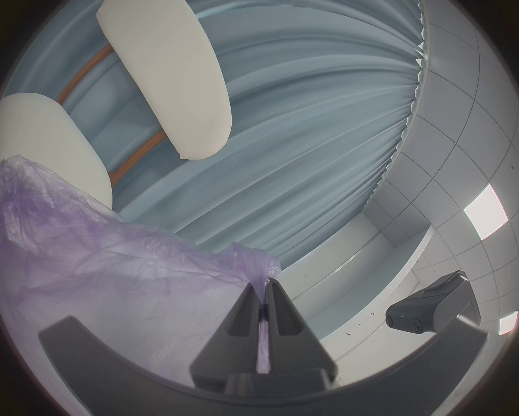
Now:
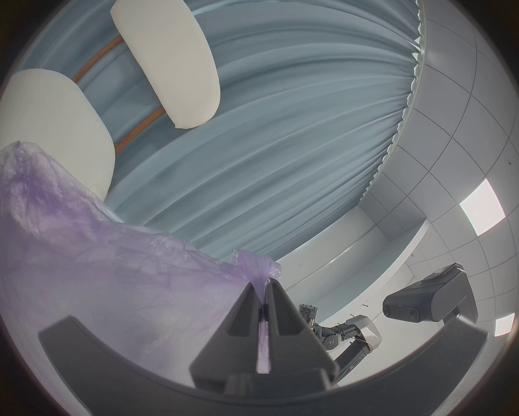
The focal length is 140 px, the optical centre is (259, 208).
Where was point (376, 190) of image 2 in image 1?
[380, 197]
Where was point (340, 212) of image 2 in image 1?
[344, 221]
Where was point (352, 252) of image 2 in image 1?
[357, 260]
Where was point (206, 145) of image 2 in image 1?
[214, 168]
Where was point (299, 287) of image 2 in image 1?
[303, 298]
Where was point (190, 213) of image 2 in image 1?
[197, 236]
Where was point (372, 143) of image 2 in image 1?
[379, 154]
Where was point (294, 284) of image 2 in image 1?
[299, 295]
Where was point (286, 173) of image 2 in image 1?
[296, 191]
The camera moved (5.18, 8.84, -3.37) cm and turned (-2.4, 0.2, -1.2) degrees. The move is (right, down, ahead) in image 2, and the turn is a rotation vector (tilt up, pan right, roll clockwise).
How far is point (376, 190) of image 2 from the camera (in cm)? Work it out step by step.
Match in image 1: (380, 197)
Lens distortion: too large to triangulate
Estimated depth ≈ 194.6 cm
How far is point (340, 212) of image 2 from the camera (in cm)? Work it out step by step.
Match in image 1: (344, 221)
Lens distortion: too large to triangulate
Estimated depth ≈ 228.5 cm
